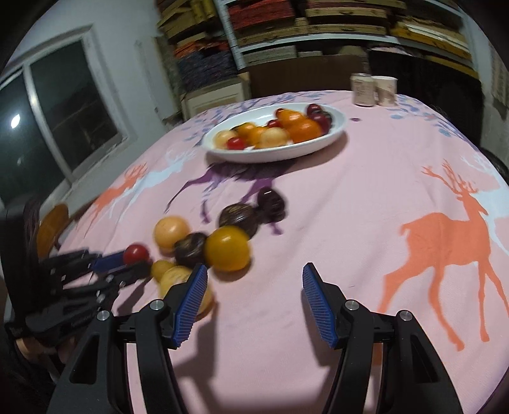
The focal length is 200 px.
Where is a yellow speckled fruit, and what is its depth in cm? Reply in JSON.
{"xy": [226, 247], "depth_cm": 14.4}
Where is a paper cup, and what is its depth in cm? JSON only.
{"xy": [386, 84], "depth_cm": 33.2}
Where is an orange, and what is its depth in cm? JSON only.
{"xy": [308, 130], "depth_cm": 23.8}
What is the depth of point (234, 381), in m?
0.094
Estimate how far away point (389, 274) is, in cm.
11.8
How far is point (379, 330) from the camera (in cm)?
6.1
